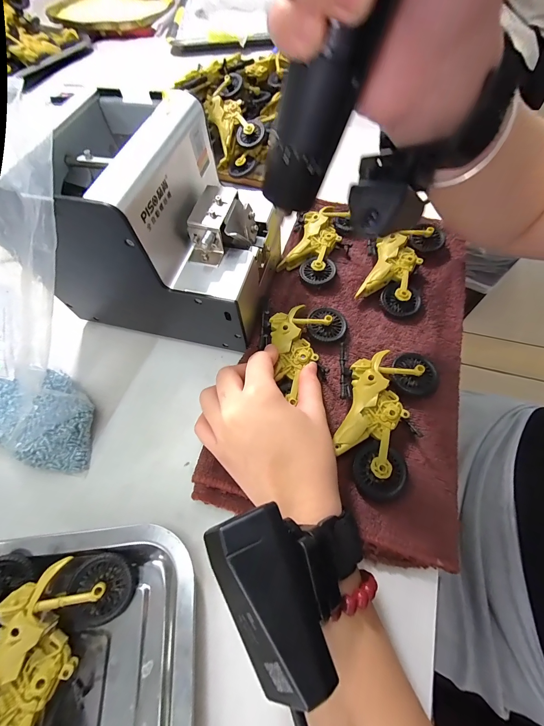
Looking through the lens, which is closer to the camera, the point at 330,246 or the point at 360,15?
the point at 360,15

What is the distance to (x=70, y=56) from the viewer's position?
1.957 feet

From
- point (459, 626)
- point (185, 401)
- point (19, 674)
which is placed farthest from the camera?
point (459, 626)

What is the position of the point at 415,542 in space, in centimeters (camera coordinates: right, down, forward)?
(9.5, 11.9, 19.4)

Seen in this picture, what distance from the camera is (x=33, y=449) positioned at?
0.727ft

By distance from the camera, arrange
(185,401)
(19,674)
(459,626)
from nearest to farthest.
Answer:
1. (19,674)
2. (185,401)
3. (459,626)

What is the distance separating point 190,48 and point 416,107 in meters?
0.71

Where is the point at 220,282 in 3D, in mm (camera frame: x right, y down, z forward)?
(-37, -58, 212)

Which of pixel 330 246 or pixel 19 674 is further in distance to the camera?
pixel 330 246

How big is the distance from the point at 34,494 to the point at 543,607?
0.43 metres

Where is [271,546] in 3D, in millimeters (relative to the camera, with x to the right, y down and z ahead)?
(0, 80, 126)

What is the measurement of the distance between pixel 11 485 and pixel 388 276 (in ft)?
1.22

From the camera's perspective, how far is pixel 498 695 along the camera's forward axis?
28.2 cm

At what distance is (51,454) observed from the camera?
0.732 ft

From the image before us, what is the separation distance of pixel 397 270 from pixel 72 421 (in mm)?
320

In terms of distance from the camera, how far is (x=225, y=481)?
0.21 meters

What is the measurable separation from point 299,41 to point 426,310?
0.23 meters

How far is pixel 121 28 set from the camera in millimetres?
619

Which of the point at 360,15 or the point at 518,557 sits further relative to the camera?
the point at 518,557

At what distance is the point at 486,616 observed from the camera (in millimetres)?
280

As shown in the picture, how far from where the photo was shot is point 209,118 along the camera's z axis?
1.236 feet

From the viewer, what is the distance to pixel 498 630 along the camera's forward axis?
0.902ft

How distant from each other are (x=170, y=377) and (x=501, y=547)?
1.170ft
